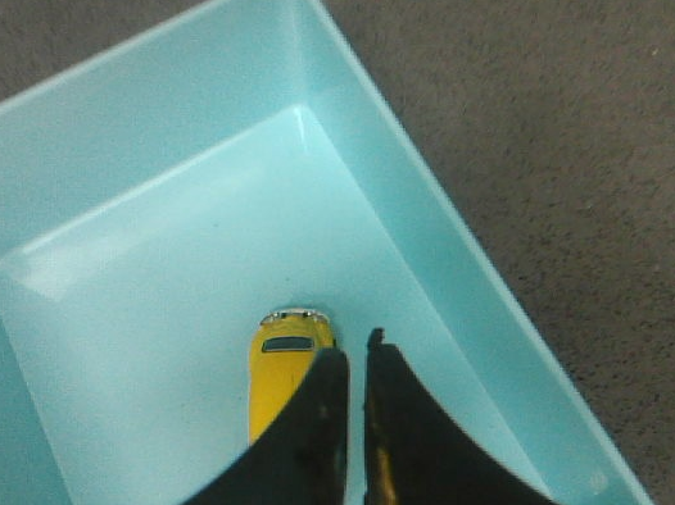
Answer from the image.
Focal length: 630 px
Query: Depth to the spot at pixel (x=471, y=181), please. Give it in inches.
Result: 15.1 in
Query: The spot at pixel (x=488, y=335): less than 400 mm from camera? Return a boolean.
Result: true
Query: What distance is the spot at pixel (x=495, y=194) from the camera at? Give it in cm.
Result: 38.0 cm
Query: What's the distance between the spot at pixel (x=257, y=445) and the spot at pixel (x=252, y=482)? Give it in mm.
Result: 10 mm
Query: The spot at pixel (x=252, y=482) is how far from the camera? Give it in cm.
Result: 6.9 cm
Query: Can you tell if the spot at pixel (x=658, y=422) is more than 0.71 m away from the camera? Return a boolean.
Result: false
